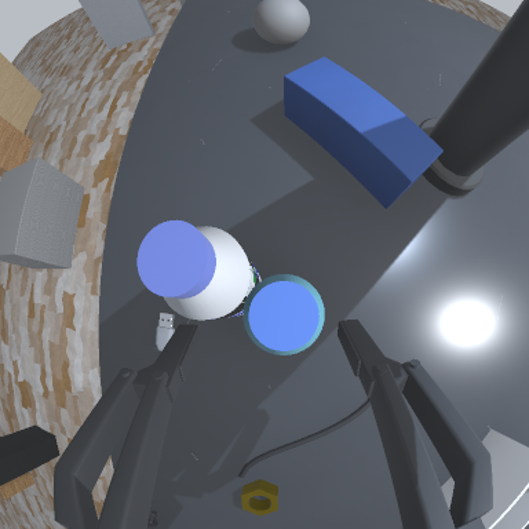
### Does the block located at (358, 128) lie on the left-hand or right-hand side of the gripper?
Right.

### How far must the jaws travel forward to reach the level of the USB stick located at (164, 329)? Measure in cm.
6.3 cm.

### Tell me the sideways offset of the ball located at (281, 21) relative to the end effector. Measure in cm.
Right by 1.8 cm.

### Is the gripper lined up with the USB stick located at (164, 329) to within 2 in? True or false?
False.

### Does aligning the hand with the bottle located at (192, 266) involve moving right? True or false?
False.

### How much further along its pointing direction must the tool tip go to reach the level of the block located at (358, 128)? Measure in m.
0.081 m.

